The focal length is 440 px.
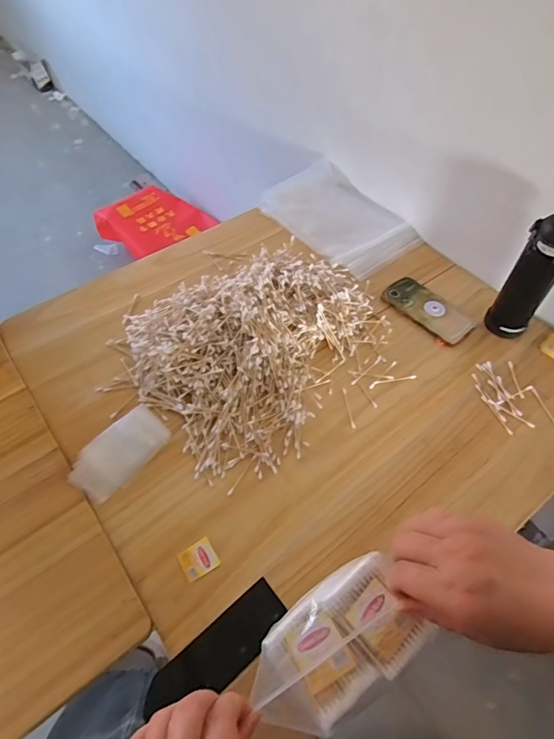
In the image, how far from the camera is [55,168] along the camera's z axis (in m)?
1.874

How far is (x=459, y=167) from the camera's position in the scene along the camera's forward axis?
0.750m

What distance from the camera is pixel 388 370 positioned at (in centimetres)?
71.8

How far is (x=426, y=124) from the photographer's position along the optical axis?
2.489 ft

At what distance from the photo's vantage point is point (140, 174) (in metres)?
1.808

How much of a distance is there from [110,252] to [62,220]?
1.069 feet

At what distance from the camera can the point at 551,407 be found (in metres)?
0.674

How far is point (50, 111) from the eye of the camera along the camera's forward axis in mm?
2060

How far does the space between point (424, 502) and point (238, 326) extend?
0.369 meters

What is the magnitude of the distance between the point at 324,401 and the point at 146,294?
1.310ft

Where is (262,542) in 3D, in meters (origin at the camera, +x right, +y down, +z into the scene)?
(-0.019, 0.224, 0.571)

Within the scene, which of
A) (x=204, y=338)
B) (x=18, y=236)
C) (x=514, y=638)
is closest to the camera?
(x=514, y=638)

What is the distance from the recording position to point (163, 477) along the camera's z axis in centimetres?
61.0

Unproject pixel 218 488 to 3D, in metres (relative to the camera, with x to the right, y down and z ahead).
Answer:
(-0.080, 0.164, 0.607)

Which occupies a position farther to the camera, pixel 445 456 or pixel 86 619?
pixel 445 456

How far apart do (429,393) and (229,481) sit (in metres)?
0.339

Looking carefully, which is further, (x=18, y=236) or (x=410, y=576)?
(x=18, y=236)

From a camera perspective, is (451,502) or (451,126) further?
(451,126)

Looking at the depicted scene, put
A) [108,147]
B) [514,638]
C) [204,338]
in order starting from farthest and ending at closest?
[108,147]
[204,338]
[514,638]

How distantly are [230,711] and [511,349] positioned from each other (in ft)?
2.192

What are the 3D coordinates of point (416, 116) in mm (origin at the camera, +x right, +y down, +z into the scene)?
(244, -442, 770)

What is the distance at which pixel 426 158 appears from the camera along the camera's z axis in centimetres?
78.9

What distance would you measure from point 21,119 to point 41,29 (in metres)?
0.386
